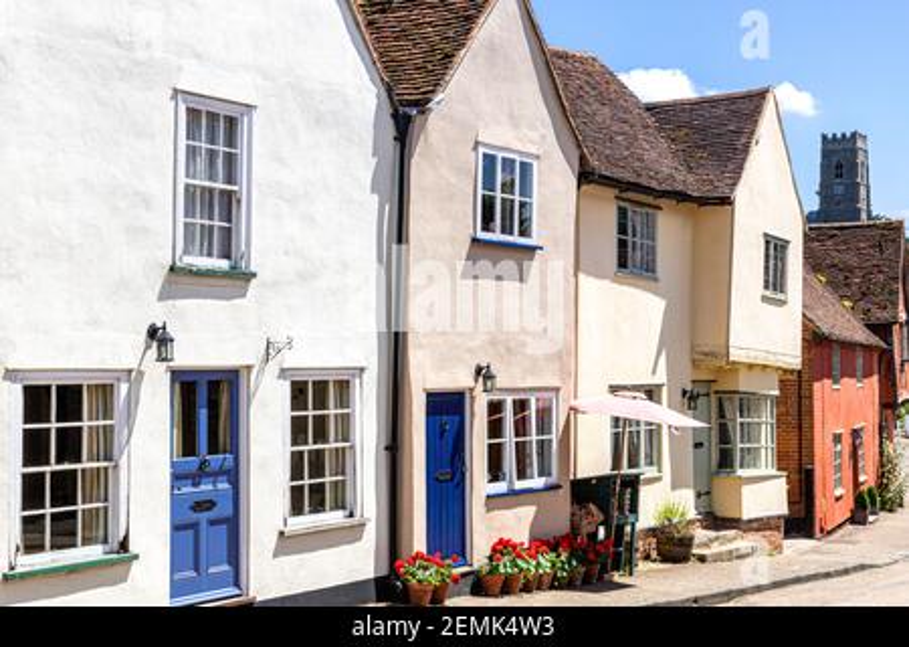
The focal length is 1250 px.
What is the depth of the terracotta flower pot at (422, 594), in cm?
1393.0
